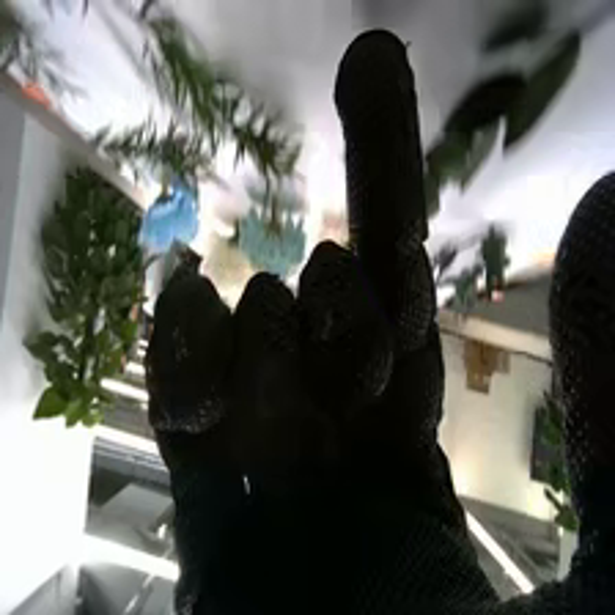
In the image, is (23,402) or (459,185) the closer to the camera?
(459,185)

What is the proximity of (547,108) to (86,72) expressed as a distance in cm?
18.7

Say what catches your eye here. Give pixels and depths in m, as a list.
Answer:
- blue flower [171, 218]: 0.218 m
- teal flower [273, 240]: 0.212 m

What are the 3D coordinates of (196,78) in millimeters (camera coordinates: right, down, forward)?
(-47, -52, 126)

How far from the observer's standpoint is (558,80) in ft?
0.289

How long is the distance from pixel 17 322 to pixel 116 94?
3104 mm

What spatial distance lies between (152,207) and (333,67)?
0.161 meters

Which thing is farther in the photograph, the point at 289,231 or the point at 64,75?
the point at 289,231

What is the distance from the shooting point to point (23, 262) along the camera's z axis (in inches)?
94.31

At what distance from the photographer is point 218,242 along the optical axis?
27.8cm

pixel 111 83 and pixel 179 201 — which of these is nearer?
pixel 111 83

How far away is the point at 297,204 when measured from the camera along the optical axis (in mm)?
207

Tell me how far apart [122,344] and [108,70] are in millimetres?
3155

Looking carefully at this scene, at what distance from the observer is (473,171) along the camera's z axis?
13.3 cm

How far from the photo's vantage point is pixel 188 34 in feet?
0.356

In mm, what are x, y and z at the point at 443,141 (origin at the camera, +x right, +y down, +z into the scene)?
(52, -36, 121)

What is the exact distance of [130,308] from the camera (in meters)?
2.856

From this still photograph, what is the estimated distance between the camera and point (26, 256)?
2409 mm
